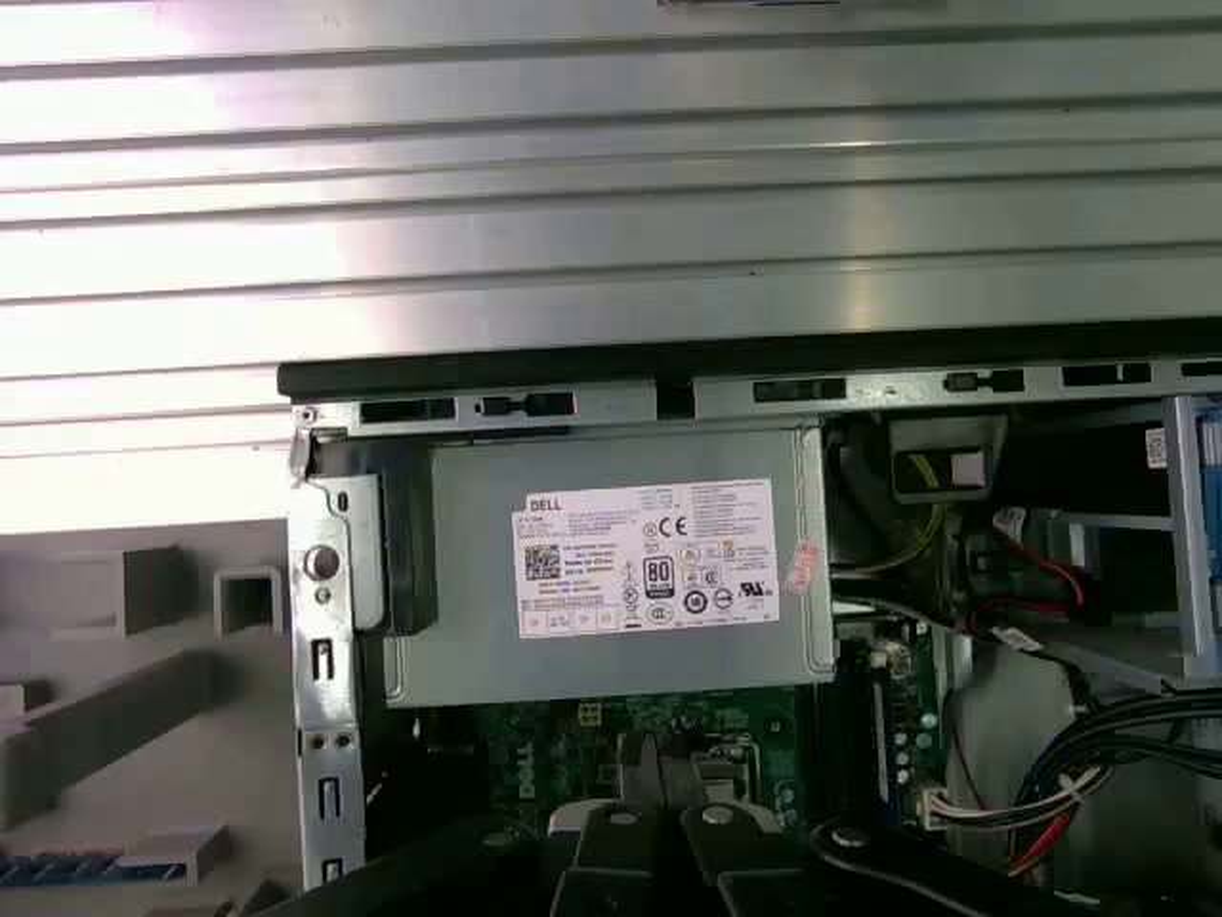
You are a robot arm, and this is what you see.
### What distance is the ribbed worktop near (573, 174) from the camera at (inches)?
Estimated at 15.1 in.

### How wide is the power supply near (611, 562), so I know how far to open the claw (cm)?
10.8 cm wide.

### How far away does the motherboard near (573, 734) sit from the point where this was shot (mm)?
The camera is 362 mm from the motherboard near (573, 734).

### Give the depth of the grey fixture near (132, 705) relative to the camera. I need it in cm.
Its depth is about 30.7 cm.

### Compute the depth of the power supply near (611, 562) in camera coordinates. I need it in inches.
8.8 in from the camera.

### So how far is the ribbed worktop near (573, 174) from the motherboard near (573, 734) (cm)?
Looks like 27.8 cm.

